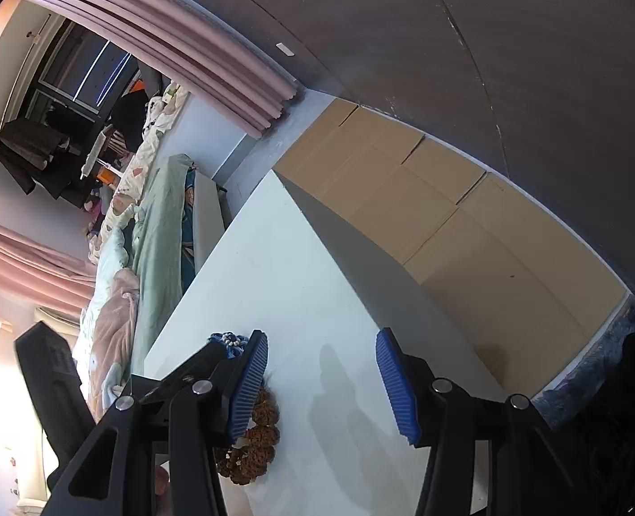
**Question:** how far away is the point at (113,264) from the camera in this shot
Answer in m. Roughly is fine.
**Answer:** 0.83

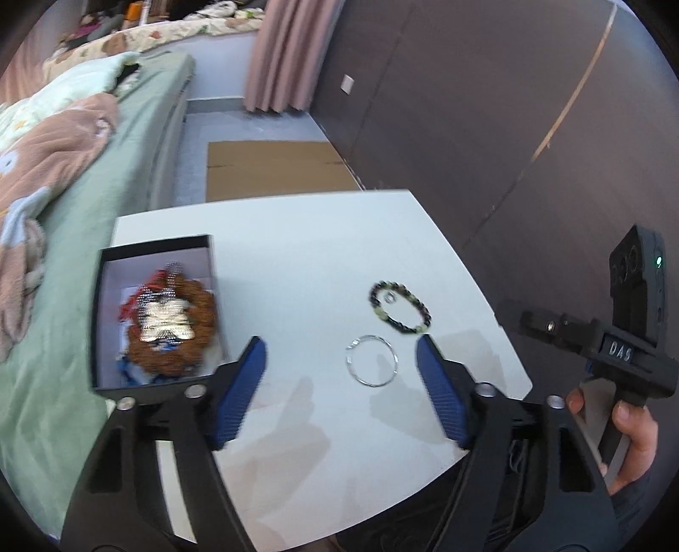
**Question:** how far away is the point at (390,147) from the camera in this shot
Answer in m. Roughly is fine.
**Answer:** 0.97

